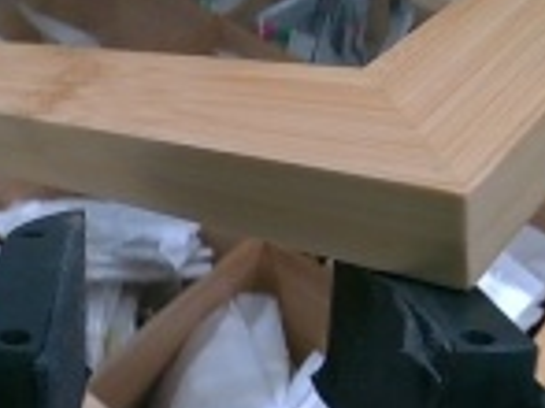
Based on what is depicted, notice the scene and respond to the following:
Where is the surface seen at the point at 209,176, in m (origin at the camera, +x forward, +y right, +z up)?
(0.093, -0.008, 0.003)

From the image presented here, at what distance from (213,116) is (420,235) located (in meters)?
0.029

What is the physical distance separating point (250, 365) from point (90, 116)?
0.104 m

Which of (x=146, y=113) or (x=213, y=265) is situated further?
(x=213, y=265)

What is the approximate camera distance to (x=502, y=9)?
0.370ft

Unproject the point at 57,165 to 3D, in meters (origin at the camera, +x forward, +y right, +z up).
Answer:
(0.117, -0.032, 0.006)

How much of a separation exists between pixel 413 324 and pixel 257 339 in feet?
0.420

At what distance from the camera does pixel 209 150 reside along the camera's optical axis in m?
0.091

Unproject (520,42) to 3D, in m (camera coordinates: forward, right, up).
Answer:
(0.103, 0.029, 0.019)

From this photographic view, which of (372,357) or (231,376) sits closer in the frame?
(372,357)

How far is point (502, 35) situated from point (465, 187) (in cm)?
3.5

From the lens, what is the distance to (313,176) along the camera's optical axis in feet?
0.278

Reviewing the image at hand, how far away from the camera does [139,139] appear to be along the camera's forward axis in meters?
0.097

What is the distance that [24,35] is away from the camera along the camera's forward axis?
0.930 feet

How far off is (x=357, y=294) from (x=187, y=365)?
4.31 inches

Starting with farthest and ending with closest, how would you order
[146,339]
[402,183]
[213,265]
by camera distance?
[213,265]
[146,339]
[402,183]

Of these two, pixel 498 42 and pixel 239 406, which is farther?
pixel 239 406

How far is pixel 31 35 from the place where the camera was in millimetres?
285

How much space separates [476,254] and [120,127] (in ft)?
0.146

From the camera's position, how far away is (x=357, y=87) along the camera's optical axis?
98 millimetres

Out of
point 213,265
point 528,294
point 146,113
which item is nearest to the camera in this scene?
point 146,113

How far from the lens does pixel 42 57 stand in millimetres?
148

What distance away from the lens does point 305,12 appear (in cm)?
29.2
